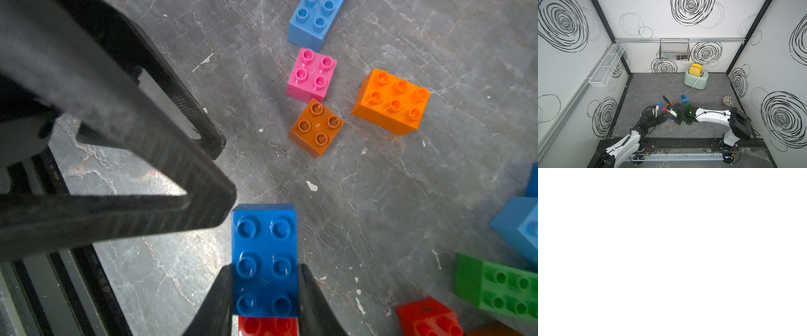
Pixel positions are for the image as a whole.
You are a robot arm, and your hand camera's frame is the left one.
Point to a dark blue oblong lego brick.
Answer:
(264,255)

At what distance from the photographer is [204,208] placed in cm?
6.0

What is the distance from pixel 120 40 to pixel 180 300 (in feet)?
0.572

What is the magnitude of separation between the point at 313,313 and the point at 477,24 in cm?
27.2

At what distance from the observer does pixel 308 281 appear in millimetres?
80

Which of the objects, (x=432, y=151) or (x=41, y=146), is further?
(x=432, y=151)

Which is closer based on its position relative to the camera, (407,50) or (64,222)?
(64,222)

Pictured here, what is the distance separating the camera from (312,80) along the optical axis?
0.501 ft

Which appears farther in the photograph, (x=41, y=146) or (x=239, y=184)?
(x=239, y=184)

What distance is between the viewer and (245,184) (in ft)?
0.540

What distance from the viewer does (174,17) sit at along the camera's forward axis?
18.1 cm

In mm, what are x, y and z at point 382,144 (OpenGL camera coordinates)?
(105, 19, -166)

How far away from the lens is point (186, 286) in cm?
15.8

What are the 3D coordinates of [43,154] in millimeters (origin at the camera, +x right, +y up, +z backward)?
(-203, 11, -174)

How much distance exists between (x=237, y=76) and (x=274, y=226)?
13.6 cm

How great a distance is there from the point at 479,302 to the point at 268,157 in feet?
0.602

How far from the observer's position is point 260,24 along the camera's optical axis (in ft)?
0.586

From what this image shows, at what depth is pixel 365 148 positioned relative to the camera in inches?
6.53
